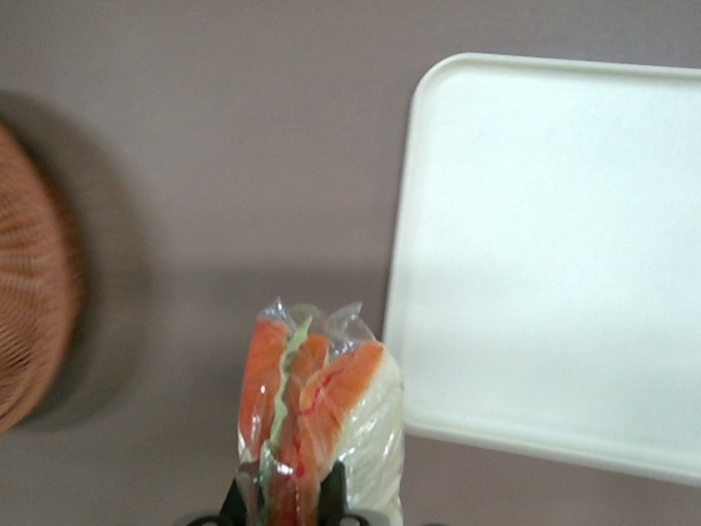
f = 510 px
more distant: the sandwich near (313, 423) or the tray near (588, 251) = The tray
the sandwich near (313, 423) distance from the tray near (588, 251) = 26 cm
lens-to-spot at pixel (443, 306) distance = 36 cm
the spot at pixel (405, 413) depth value = 38 cm
the spot at pixel (475, 197) z-depth = 35 cm
the spot at pixel (584, 48) depth estimate = 33 cm
